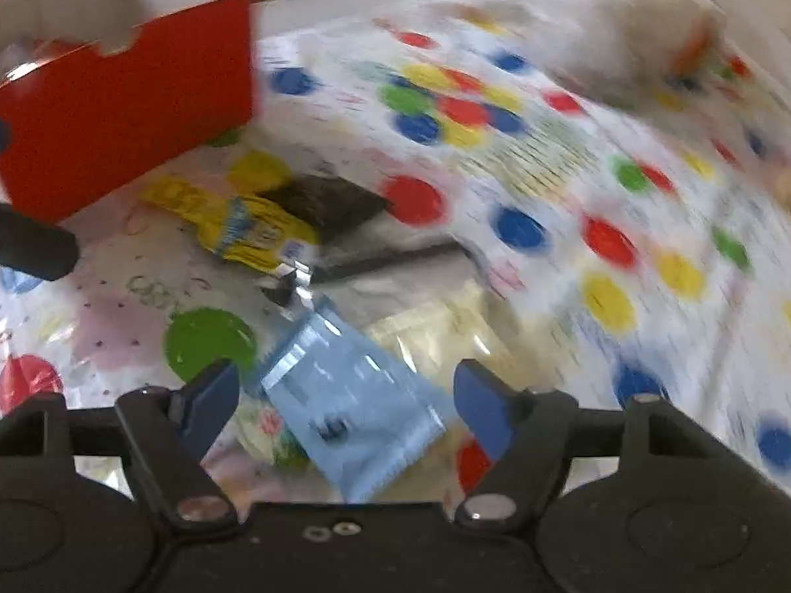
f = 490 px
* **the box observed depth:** 27.6 centimeters.
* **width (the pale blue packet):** 5.3 centimeters.
